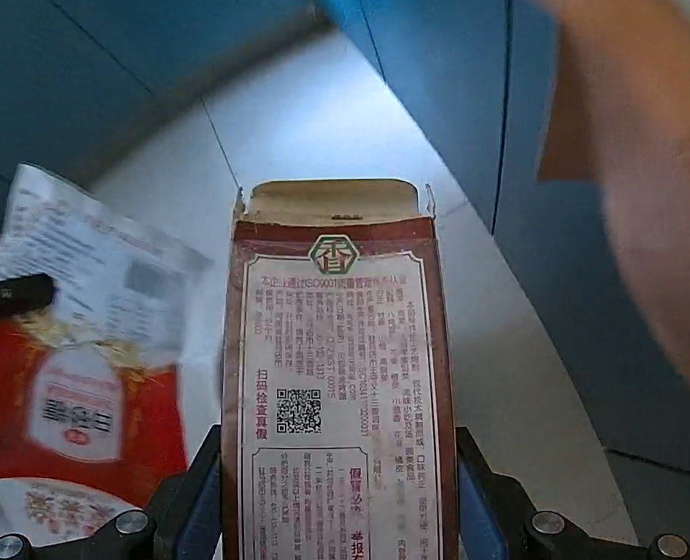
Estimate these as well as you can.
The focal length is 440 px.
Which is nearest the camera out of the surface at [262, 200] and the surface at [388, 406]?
the surface at [388, 406]
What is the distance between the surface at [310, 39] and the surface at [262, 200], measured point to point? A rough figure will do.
891 millimeters
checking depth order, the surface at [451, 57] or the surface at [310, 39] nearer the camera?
the surface at [451, 57]
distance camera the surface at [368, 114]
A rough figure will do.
775 millimeters
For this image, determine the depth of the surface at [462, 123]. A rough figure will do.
459 millimeters
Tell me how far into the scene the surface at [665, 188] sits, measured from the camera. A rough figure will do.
153 millimeters
